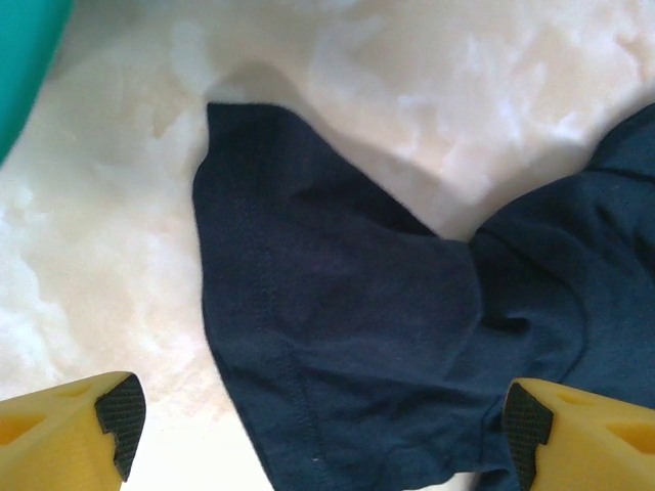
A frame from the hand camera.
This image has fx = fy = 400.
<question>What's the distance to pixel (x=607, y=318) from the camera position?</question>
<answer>17.0 centimeters.</answer>
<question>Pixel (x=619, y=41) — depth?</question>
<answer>18.6 centimeters.</answer>
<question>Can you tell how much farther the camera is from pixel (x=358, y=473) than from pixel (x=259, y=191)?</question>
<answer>3.3 centimeters.</answer>
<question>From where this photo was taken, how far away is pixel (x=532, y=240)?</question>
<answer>17.4 centimeters.</answer>
